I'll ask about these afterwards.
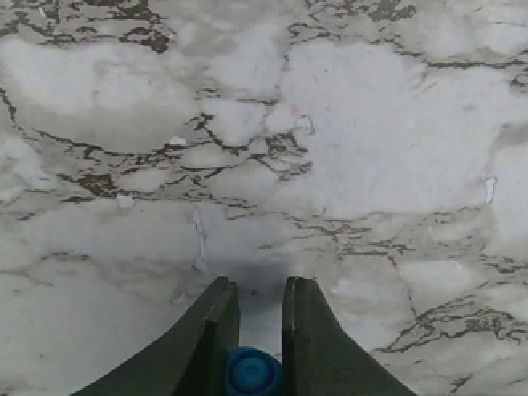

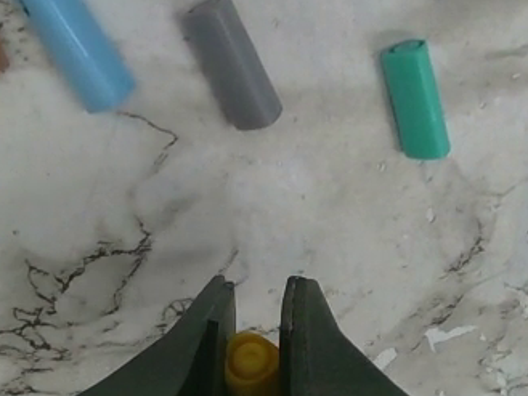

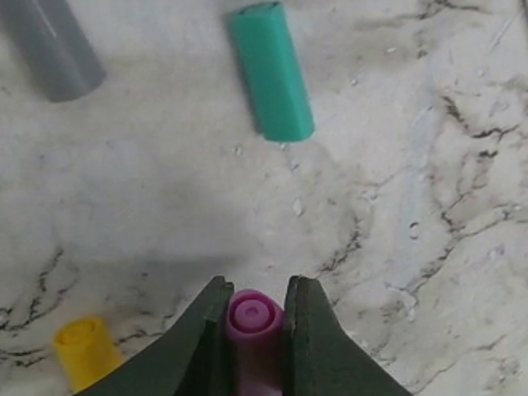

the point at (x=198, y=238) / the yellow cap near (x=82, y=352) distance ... 38mm
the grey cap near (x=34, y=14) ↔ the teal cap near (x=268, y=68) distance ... 50mm
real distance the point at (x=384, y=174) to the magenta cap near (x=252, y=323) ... 68mm
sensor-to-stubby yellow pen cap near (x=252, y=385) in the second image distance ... 116mm
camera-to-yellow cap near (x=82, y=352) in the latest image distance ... 148mm
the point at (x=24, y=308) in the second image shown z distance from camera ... 159mm
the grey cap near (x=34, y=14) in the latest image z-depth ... 120mm
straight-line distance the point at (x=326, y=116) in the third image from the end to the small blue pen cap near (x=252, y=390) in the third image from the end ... 65mm
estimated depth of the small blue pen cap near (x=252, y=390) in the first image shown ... 111mm
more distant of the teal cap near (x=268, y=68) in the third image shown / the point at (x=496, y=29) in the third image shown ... the point at (x=496, y=29) in the third image shown
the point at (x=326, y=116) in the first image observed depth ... 145mm
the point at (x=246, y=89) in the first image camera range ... 139mm
